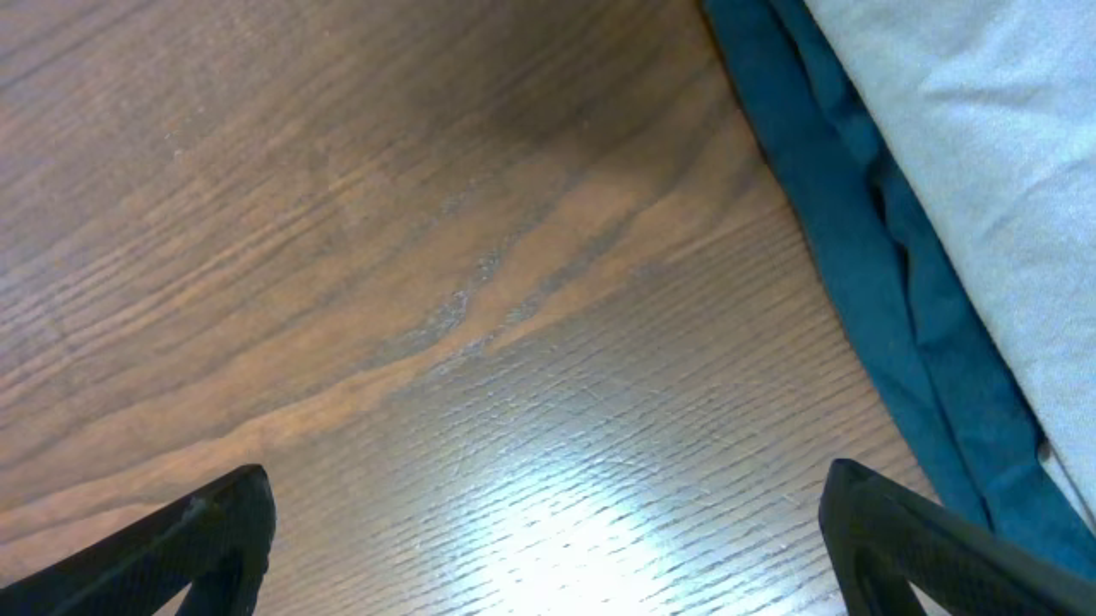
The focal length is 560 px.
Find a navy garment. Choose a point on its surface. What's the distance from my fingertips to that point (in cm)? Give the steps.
Where the fingertips would meet: pixel (541, 509), depth: about 9.5 cm
Navy garment: pixel (824, 257), depth: about 19.8 cm
Ahead = object depth - fingertip depth = 19.8 - 9.5 = 10.3 cm
Right of the fingertips: about 10.1 cm
Down from the fingertips: about -5.2 cm
Total distance = sqrt(ahead^2 + right^2 + down^2) = sqrt(10.3^2 + 10.1^2 + (-5.2)^2) = 15.3 cm
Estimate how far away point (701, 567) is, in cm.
21.3
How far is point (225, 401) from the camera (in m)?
0.24
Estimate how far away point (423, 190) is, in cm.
22.0
